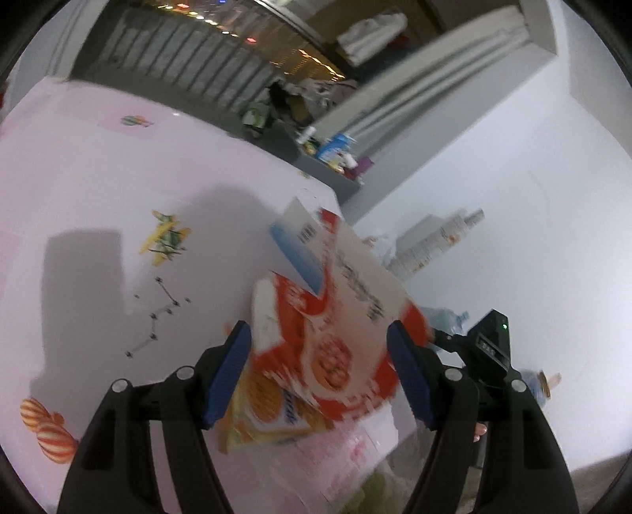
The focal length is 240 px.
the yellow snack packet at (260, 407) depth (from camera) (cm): 15
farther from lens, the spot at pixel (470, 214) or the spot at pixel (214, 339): spot at pixel (470, 214)
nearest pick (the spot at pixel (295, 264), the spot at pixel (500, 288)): spot at pixel (295, 264)
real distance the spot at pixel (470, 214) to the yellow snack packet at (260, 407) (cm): 190
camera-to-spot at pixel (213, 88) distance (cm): 158
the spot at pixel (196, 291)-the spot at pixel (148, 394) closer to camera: spot at pixel (148, 394)
